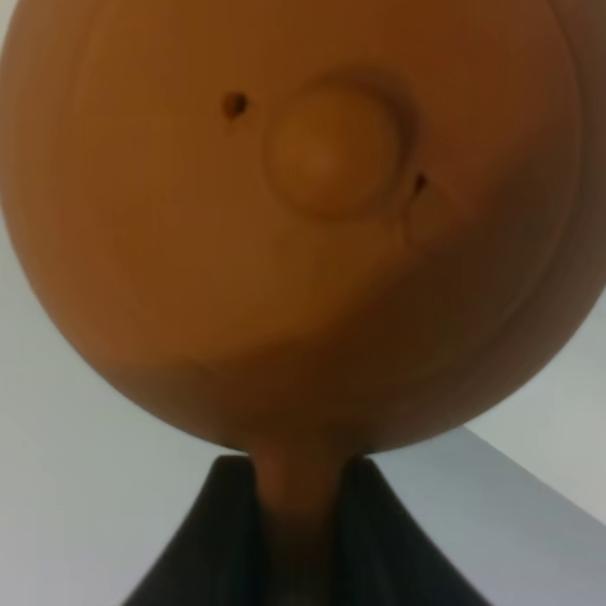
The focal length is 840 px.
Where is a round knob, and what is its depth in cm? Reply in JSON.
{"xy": [337, 141], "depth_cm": 8.8}
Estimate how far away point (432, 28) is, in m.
0.089
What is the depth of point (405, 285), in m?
0.094
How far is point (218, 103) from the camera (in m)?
0.090
